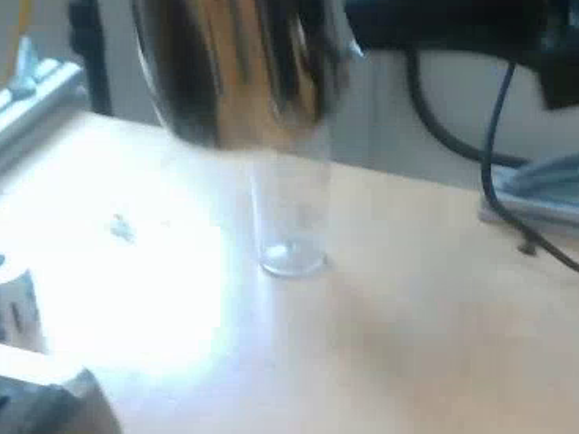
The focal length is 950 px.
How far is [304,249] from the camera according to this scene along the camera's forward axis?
0.572 m

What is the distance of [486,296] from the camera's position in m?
0.567

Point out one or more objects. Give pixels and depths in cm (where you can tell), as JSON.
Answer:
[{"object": "measuring glass", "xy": [290, 220]}, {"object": "small pale cylinder", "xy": [0, 291], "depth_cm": 52.0}]

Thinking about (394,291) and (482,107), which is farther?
(482,107)

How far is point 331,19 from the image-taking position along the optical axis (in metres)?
0.373

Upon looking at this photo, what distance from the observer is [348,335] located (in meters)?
0.538

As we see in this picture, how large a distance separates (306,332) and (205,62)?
22.0 centimetres

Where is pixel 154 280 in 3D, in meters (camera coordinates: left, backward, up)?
(0.081, -0.581, -0.039)

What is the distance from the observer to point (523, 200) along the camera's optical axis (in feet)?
2.040

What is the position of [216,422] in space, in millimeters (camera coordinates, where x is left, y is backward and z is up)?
(38, -483, -105)

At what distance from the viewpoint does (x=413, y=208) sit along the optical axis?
646mm

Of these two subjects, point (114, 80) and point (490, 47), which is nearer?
point (490, 47)

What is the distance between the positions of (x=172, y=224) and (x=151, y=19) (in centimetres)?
28.1

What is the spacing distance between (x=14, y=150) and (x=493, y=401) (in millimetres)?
389

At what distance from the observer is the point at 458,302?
0.561 meters

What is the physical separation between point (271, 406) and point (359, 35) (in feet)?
0.698

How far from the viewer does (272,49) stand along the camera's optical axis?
362 mm

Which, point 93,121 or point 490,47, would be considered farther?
point 93,121
